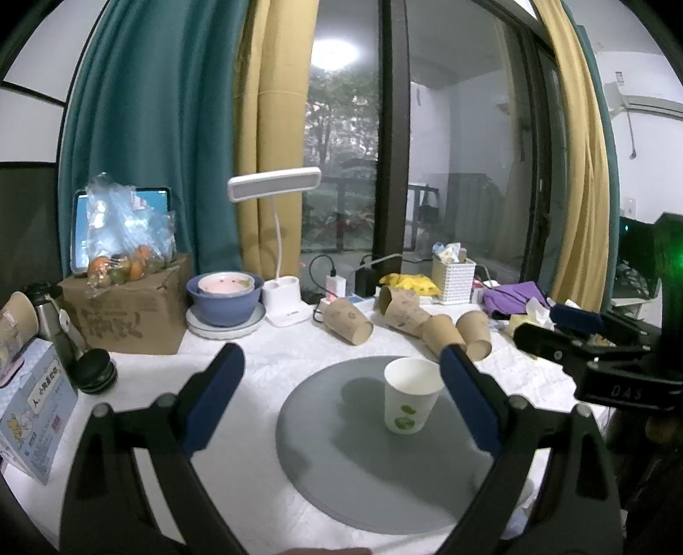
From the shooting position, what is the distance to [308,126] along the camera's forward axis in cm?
63.4

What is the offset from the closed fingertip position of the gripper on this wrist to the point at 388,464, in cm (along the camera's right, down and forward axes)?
(5.5, 17.6, 10.6)

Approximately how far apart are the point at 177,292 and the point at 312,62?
2.289 feet

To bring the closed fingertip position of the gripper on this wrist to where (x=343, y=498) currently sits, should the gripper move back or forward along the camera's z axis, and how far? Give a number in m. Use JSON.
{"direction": "forward", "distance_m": 0.063}

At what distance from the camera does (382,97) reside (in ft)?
2.134

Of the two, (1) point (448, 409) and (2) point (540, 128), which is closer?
(1) point (448, 409)

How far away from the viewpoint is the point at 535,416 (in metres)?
0.059

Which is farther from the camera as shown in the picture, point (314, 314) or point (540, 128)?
point (540, 128)

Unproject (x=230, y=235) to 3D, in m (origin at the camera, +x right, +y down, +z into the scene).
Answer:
(-0.240, -0.092, 0.537)

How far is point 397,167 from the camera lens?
67.8 cm

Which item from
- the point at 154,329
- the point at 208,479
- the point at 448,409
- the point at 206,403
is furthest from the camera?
the point at 154,329

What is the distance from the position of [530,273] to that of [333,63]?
1.247 meters

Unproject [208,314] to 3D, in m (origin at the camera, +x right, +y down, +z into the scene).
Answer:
(-0.255, 0.073, 0.461)

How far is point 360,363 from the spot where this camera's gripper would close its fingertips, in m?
0.323

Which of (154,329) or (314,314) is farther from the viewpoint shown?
(314,314)

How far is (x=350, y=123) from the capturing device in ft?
2.182

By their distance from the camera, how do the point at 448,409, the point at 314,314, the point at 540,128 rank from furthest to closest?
the point at 540,128 > the point at 314,314 > the point at 448,409

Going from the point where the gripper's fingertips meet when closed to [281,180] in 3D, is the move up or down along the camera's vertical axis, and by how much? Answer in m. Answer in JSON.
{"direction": "up", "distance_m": 0.190}

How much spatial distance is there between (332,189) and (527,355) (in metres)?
0.652

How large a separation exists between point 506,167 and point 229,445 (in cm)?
128.5

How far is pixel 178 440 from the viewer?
0.057 m

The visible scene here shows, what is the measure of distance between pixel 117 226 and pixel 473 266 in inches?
33.84

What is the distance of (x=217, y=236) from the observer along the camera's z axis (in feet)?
1.744

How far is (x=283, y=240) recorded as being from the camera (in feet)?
1.881

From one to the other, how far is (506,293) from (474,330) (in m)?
0.295

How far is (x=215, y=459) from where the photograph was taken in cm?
21.9

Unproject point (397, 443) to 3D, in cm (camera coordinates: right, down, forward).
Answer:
(7.0, 20.2, 26.6)
